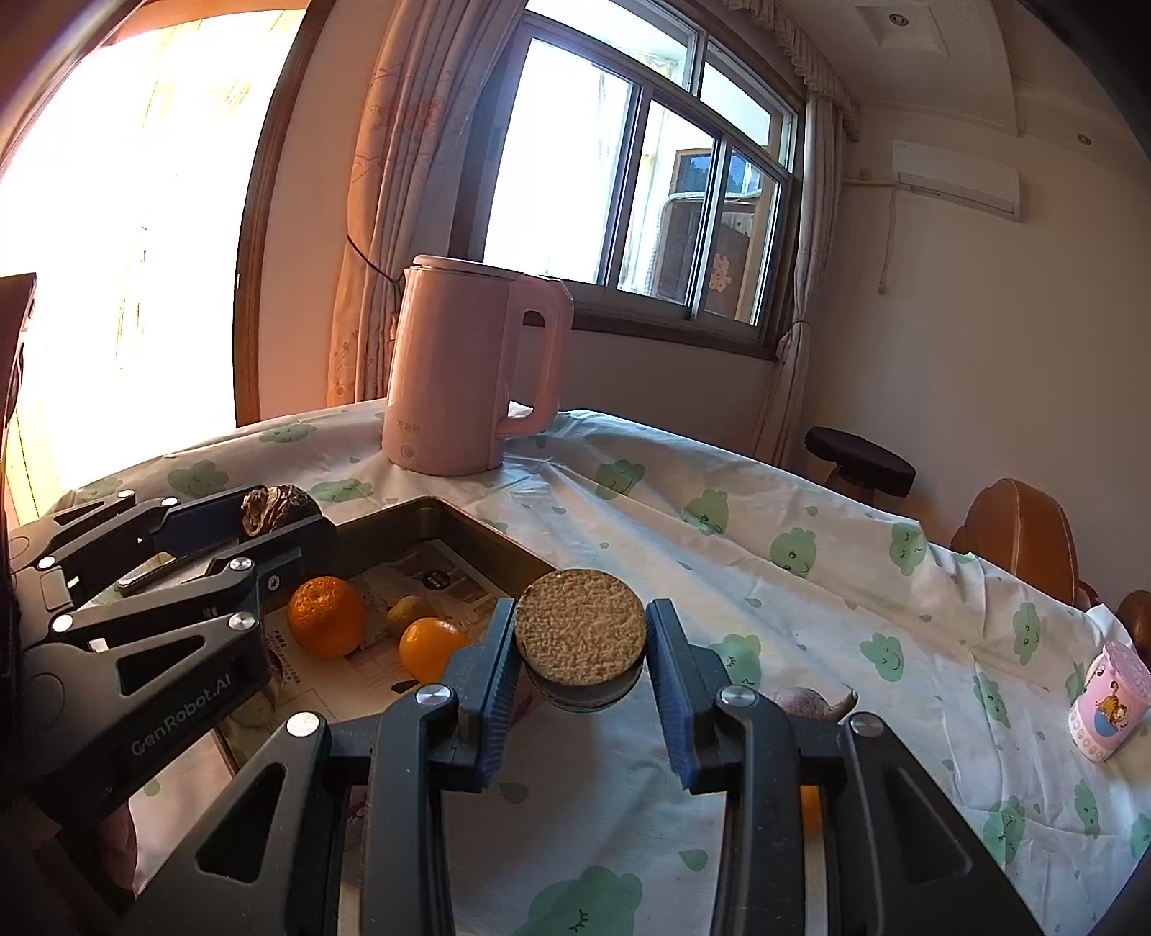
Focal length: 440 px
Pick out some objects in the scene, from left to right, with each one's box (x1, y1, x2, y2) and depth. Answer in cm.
rectangular metal tray: [213, 496, 555, 775], 27.6 cm
orange fruit: [287, 576, 366, 660], 19.0 cm
pink electric kettle: [383, 255, 573, 476], 37.8 cm
small brown fruit: [385, 595, 435, 639], 22.3 cm
orange fruit: [399, 617, 470, 683], 19.6 cm
pink curtain: [753, 94, 846, 468], 172.2 cm
black stool: [804, 427, 916, 505], 166.4 cm

